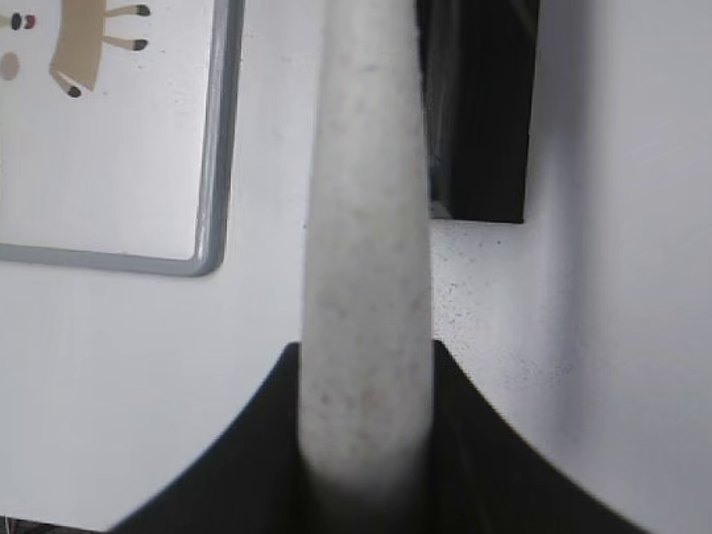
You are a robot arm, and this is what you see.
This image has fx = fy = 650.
Determine the distance from point (65,181) to point (127,235). I need it in inches. Tell me briefly.

That's roughly 1.6 in.

What's the camera depth reading for point (564,433), in inches? Tell me briefly.

Roughly 10.8 in from the viewpoint.

Which lies at the greater depth: point (447,493) or point (127,235)? Tell me briefly.

Point (127,235) is further.

